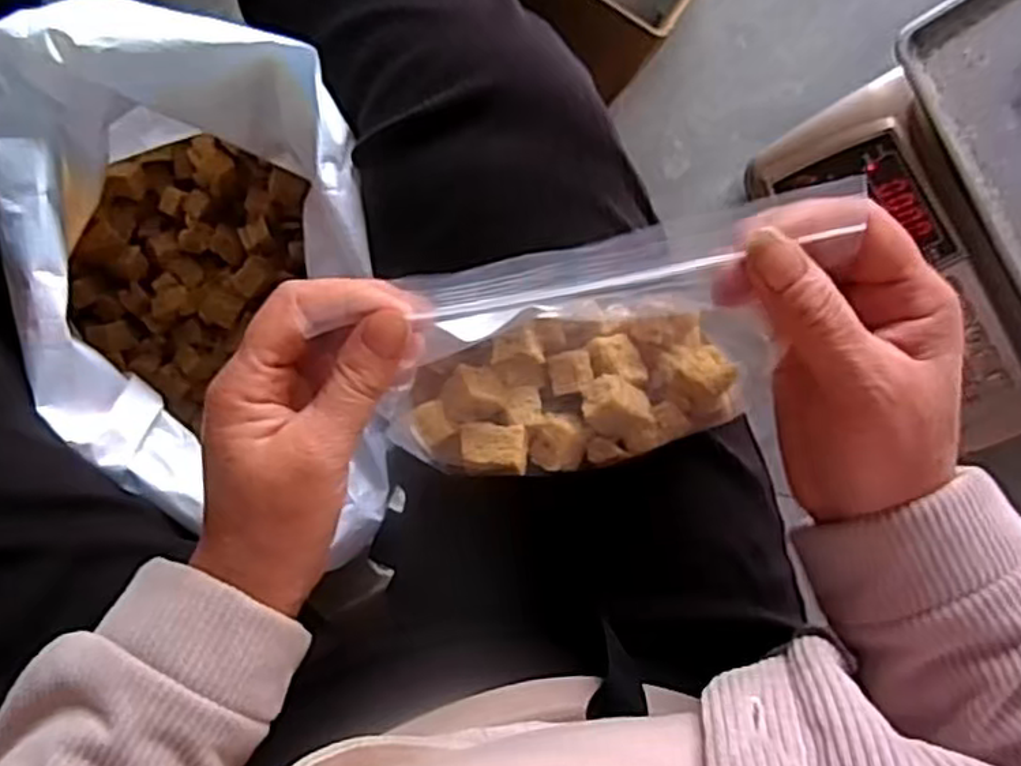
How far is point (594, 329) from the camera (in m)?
0.295
